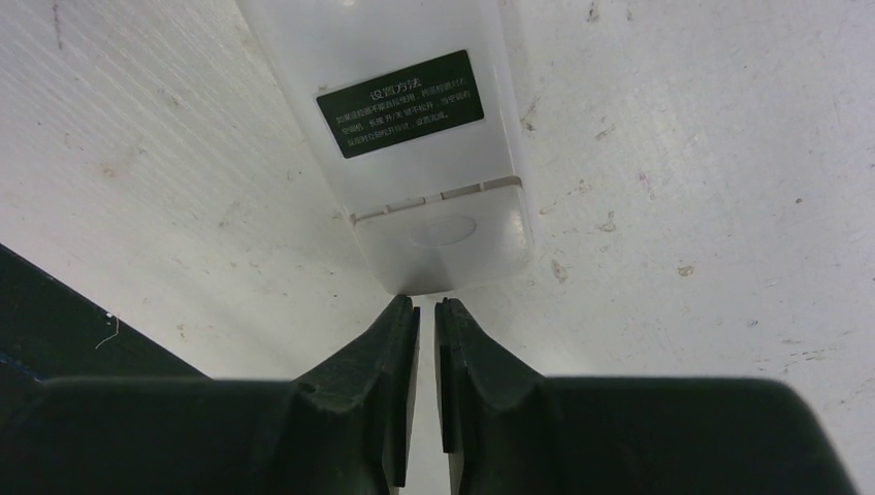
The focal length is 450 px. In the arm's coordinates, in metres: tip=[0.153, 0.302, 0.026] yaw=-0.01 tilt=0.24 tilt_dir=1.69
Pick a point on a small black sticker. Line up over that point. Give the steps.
Small black sticker: at (420, 100)
Spot straight below the gripper: (425, 298)
Offset right in the image ≈ -0.001 m
Offset up in the image ≈ 0.068 m
Image right, in the arm's axes = (cos(yaw), sin(yaw)) = (cos(-0.01), sin(-0.01)) = (1.000, -0.010)
Image up, in the arm's axes = (-sin(yaw), cos(yaw)) = (0.010, 1.000)
Move = offset right × image right + offset up × image up = -0.001 × (1.000, -0.010) + 0.068 × (0.010, 1.000) = (0.000, 0.068) m
Goal = tip + move = (0.153, 0.302) + (0.000, 0.068) = (0.153, 0.370) m
Length of the move = √(0.000² + 0.068²) = 0.068 m
Lined up already (within 0.02 m)? 0.068 ≥ 0.02, so no
